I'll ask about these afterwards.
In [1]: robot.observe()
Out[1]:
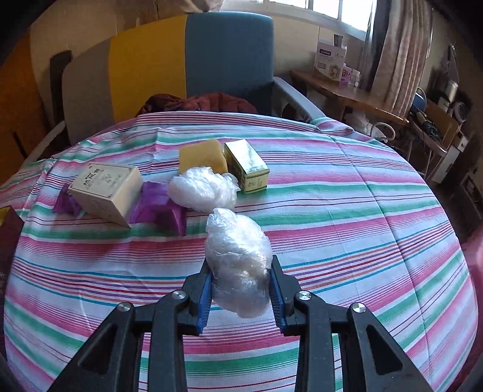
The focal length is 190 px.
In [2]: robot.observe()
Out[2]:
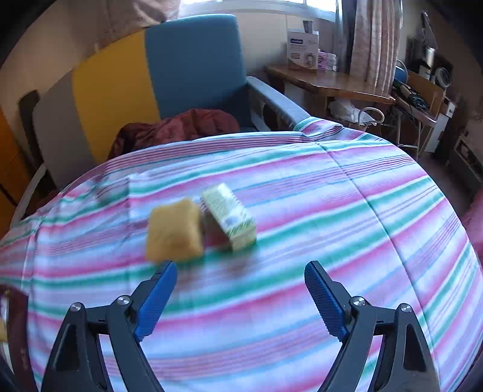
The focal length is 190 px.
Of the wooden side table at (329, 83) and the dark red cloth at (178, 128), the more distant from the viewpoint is the wooden side table.
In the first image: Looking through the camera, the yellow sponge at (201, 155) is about 0.213 m away.
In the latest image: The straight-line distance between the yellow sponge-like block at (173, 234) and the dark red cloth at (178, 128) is 0.335 m.
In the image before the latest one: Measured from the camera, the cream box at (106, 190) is 0.155 m away.
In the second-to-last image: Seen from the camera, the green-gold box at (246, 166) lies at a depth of 0.208 m.
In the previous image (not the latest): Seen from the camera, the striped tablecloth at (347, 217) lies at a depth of 0.207 m.
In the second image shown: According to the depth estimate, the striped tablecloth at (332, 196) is 0.233 m from the camera.
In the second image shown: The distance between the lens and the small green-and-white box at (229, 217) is 0.188 m.
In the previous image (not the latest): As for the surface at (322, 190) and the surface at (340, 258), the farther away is the surface at (322, 190).
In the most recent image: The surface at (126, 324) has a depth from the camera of 0.053 m.
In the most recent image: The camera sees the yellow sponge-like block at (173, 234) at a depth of 0.177 m.
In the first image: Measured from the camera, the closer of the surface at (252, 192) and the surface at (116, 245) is the surface at (116, 245).
